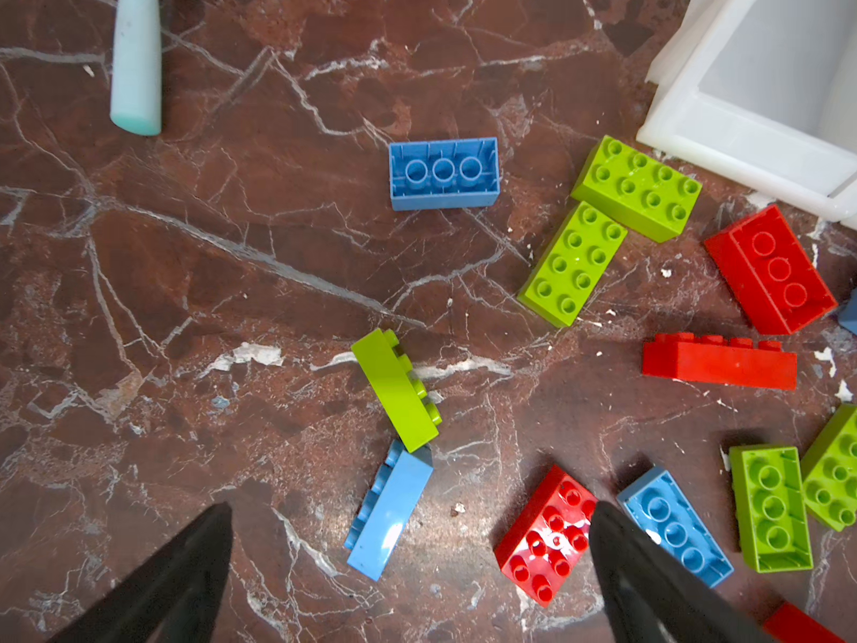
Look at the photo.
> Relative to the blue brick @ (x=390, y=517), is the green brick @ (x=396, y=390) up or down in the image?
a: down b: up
b: up
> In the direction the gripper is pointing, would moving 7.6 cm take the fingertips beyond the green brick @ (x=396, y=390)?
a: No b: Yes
a: No
